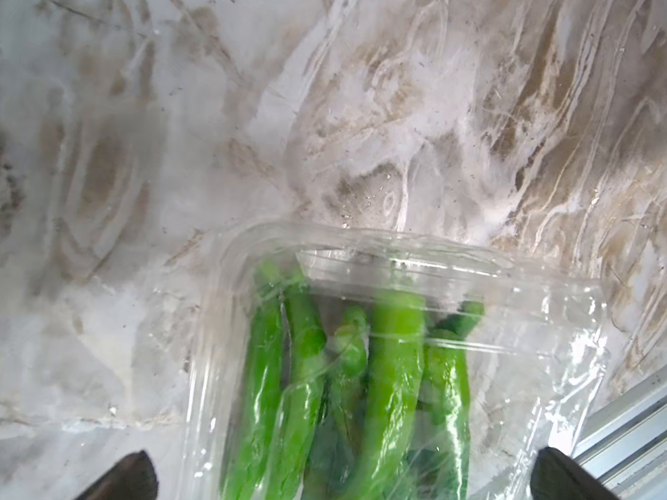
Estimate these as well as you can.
Seen from the camera, the container at (535, 347) lies at a depth of 0.21 m.
Aligning the TCP with the container at (535, 347) requires a shift to the right.
